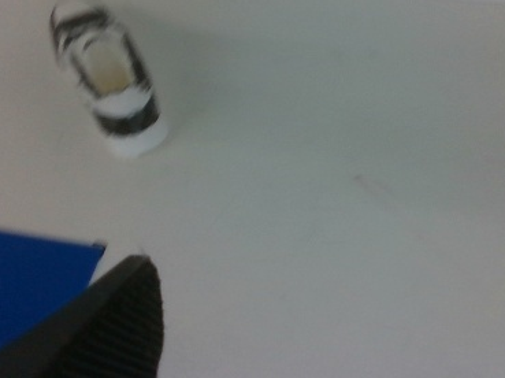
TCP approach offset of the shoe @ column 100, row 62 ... 31 cm
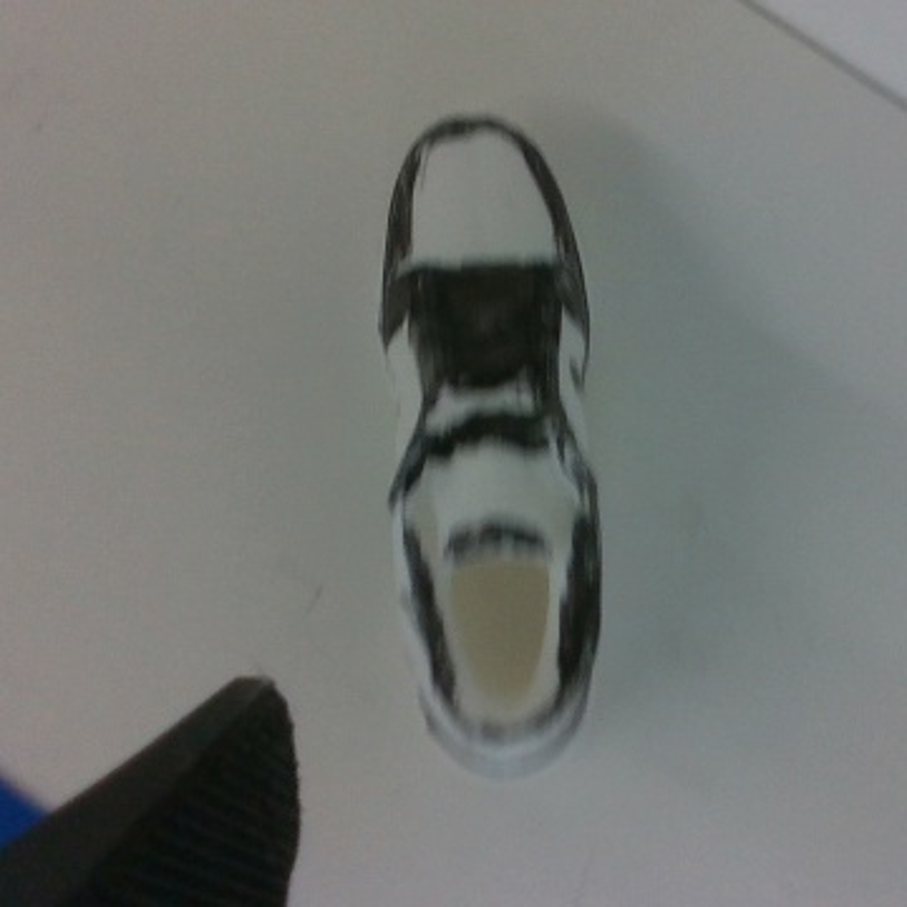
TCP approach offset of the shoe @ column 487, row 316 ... 16 cm
